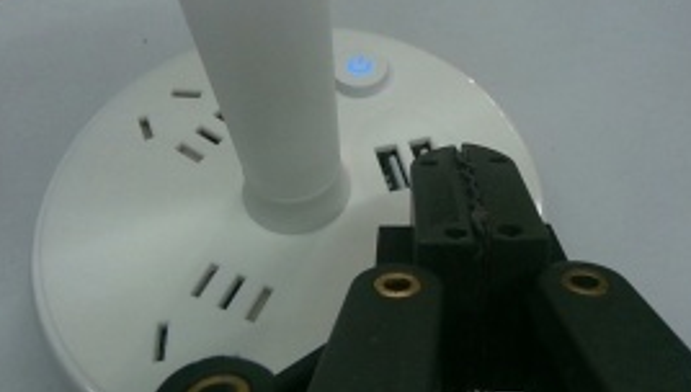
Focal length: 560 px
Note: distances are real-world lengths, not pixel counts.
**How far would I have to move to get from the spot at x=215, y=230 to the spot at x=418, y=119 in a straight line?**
Approximately 56 millimeters.

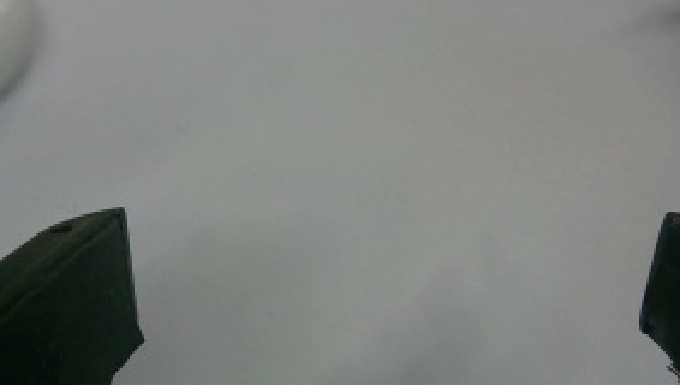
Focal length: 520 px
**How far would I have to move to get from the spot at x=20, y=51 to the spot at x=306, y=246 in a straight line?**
Approximately 132 millimeters.

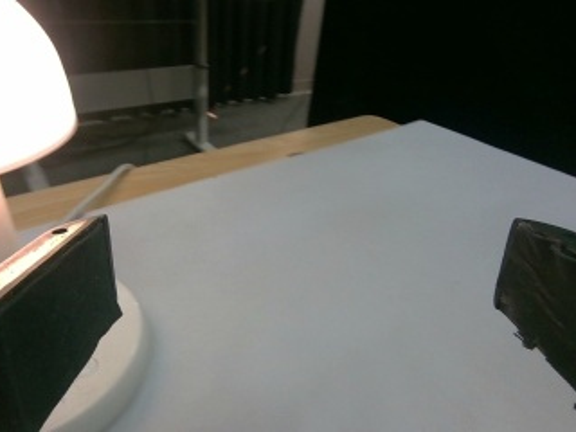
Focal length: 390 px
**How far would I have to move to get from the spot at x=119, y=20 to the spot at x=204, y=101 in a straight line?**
Approximately 489 millimeters.

